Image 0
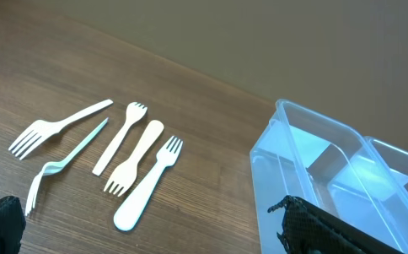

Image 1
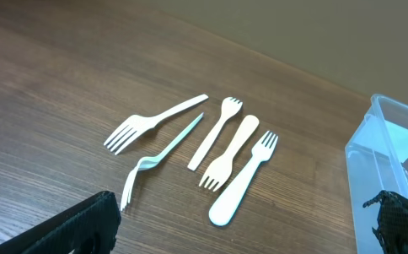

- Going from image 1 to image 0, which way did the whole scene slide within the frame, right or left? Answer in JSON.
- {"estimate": "left"}
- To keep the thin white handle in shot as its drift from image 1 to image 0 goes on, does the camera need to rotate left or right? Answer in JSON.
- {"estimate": "left"}
